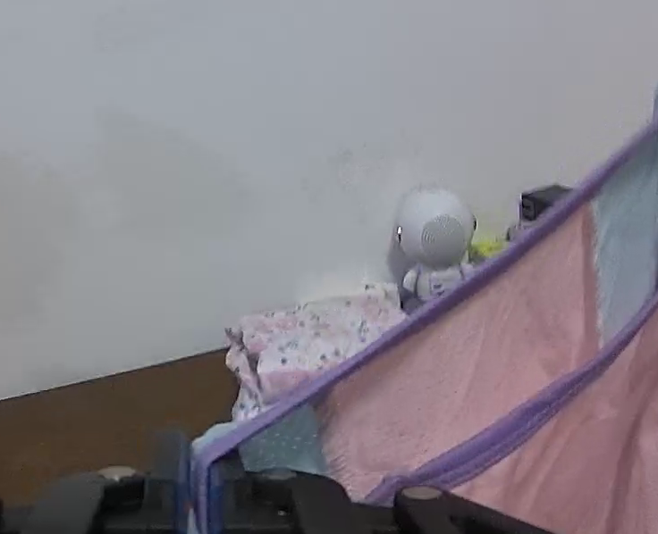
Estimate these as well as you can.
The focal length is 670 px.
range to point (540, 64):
71.3cm
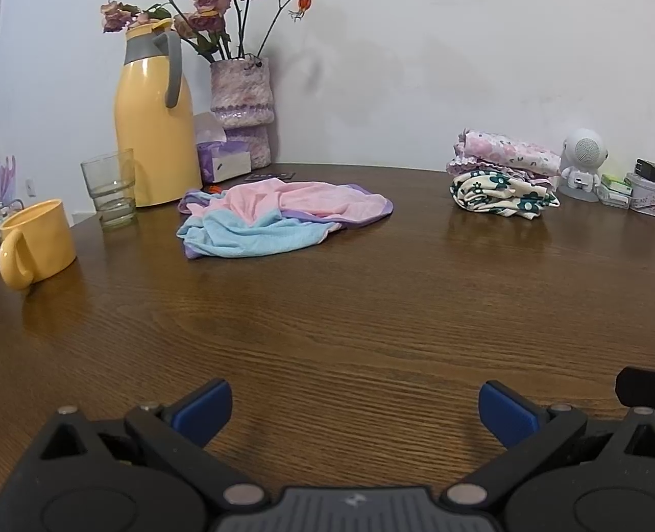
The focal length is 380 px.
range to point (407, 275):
32.4cm
